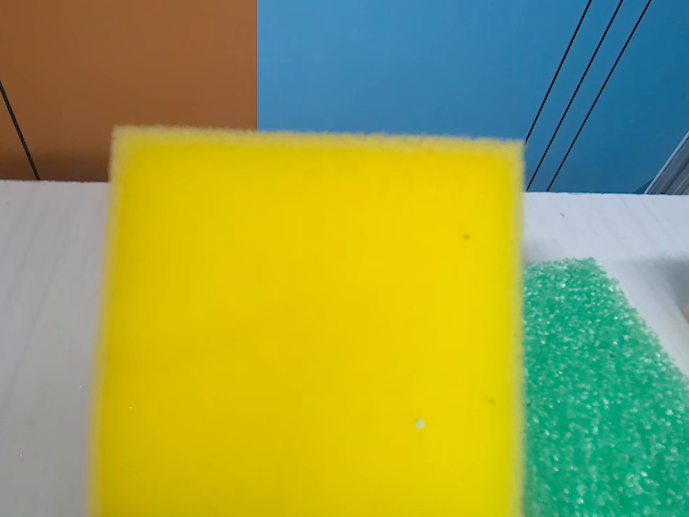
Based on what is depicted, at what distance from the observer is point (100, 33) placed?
35.3cm

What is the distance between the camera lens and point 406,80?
0.470m

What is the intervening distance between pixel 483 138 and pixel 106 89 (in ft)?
1.297

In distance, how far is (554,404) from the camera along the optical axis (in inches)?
5.31

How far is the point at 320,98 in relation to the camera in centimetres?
45.3

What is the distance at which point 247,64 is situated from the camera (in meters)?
0.406

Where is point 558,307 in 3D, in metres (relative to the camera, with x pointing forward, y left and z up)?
(0.160, -0.070, -0.015)

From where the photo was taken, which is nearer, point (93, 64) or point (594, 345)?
point (594, 345)

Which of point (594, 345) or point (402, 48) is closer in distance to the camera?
point (594, 345)

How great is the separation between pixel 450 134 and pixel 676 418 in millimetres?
434

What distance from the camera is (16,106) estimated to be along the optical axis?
0.365 metres

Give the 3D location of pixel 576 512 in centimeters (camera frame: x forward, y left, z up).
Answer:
(11.5, -5.6, -5.8)

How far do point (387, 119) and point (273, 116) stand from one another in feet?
0.396

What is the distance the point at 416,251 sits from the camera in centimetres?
7.8

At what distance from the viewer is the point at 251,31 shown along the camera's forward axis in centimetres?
39.0

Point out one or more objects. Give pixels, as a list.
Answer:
- plain yellow foam sponge [308,354]

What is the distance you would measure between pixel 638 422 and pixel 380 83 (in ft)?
1.272

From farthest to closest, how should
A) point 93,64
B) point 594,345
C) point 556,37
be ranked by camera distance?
1. point 556,37
2. point 93,64
3. point 594,345
